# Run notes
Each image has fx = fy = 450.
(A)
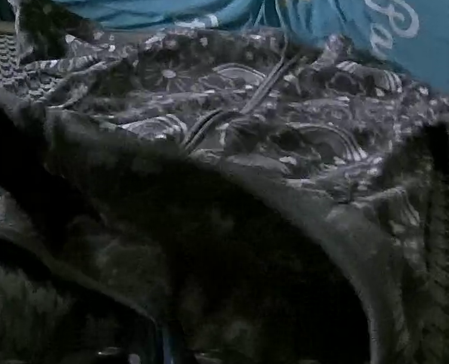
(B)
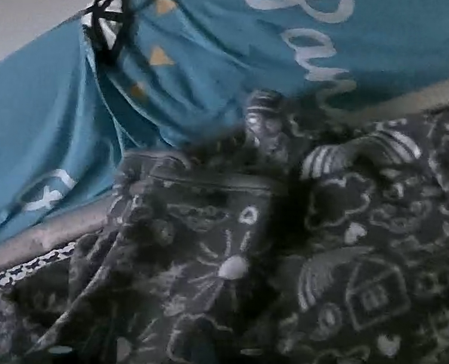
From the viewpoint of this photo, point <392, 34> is 32 cm away.
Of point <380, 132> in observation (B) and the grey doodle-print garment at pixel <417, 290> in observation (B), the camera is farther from point <380, 132> in observation (B).
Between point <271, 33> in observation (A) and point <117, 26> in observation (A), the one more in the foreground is point <271, 33> in observation (A).
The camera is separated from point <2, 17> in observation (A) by 74 cm.
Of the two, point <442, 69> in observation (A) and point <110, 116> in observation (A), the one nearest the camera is point <110, 116> in observation (A).
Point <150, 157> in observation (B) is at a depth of 32 cm.
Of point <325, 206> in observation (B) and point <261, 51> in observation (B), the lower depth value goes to point <325, 206> in observation (B).
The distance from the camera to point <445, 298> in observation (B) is 18 cm.
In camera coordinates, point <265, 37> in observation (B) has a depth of 34 cm.
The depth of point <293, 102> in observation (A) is 47 cm.
